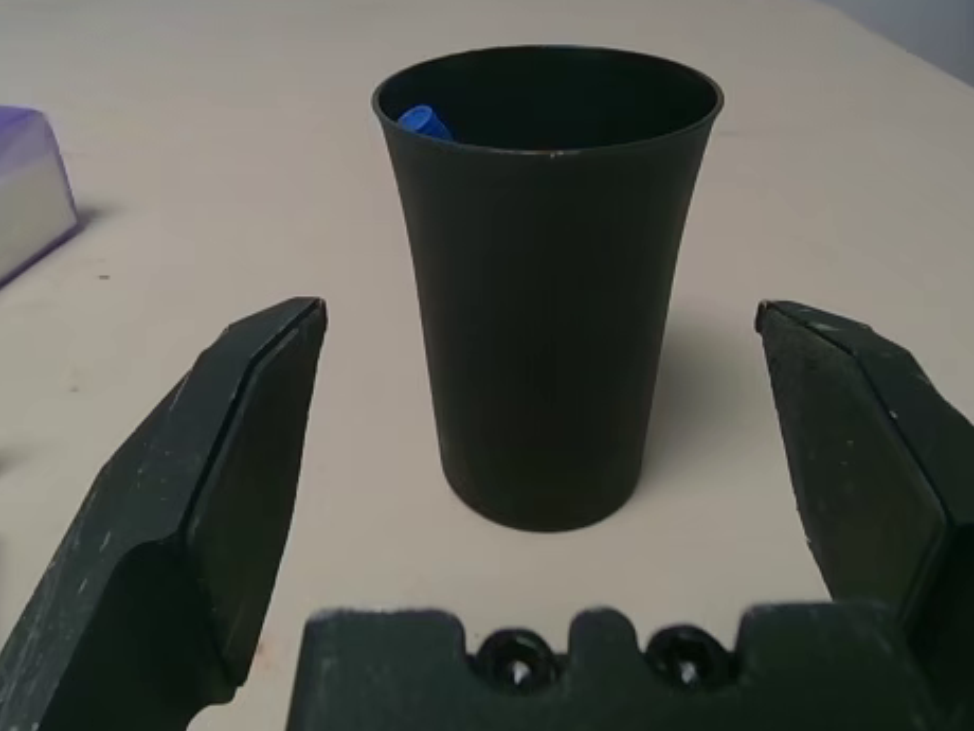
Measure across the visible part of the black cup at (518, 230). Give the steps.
Real size ≈ 13.0 cm
Endpoints: (459, 497), (559, 48)
Size in pixels = sqrt((559 - 459)^2 + (497 - 48)^2) = 460 px
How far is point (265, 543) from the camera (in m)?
0.098
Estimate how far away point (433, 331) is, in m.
0.217
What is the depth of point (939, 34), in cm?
148.1
